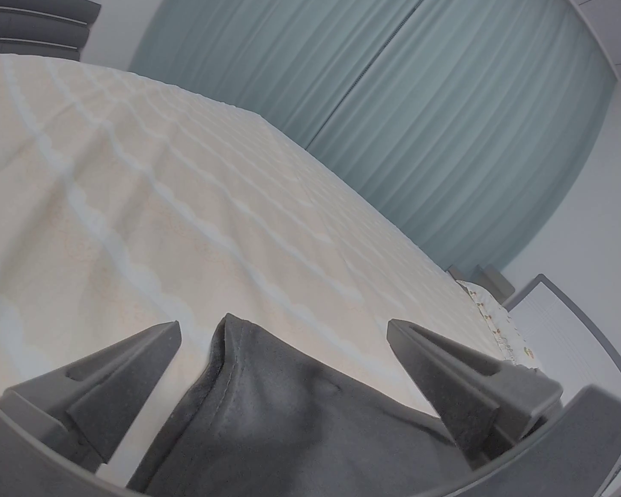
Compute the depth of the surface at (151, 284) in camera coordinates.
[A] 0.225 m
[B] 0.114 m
B
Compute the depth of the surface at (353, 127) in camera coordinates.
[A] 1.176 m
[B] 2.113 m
A
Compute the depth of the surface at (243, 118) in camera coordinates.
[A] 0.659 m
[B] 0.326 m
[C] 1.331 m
A
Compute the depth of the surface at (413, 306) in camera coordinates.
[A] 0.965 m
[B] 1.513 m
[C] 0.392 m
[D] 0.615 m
C
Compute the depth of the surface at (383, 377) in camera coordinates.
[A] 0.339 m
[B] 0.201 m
B
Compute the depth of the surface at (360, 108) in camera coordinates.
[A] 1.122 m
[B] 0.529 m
A
